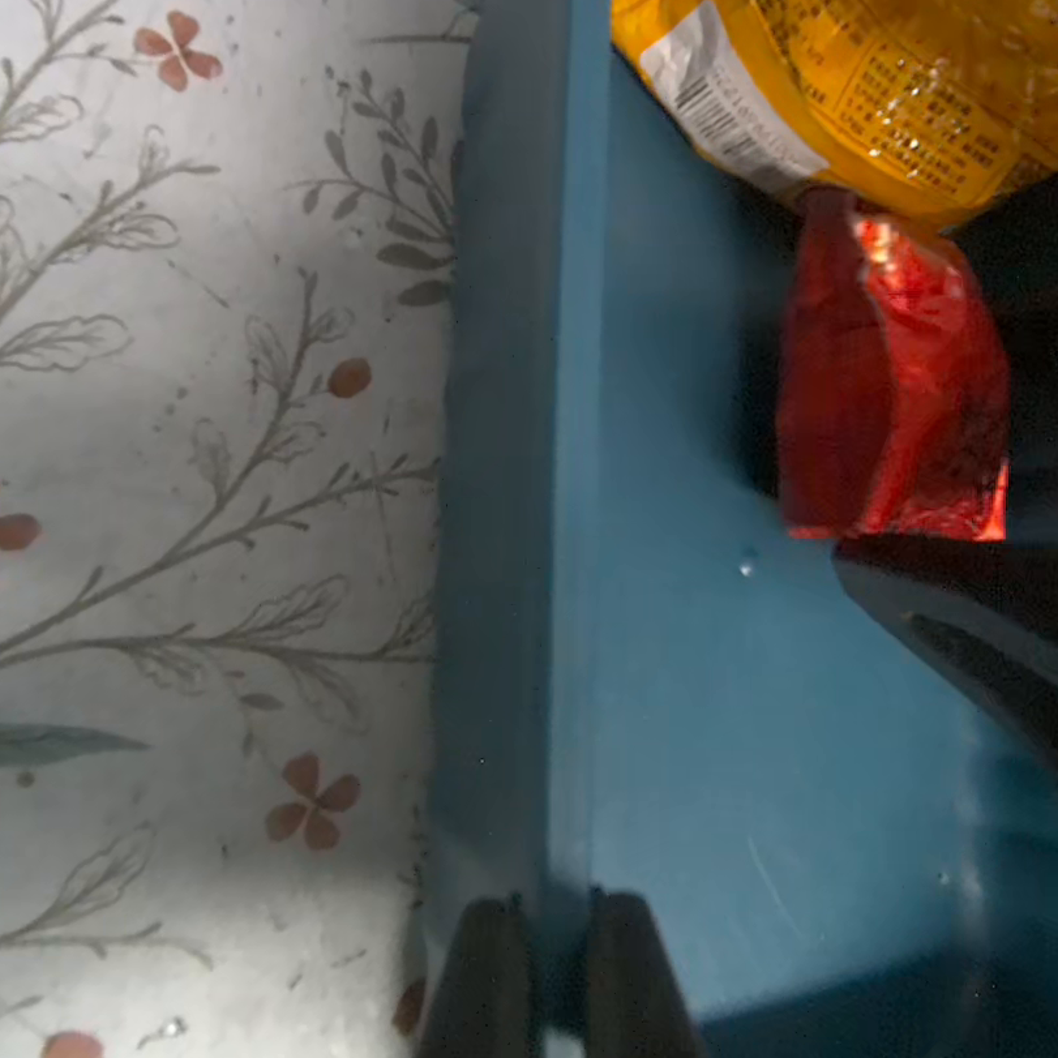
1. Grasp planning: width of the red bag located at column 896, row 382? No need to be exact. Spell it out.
four centimetres
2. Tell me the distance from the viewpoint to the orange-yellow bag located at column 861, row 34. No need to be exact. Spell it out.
fifteen centimetres
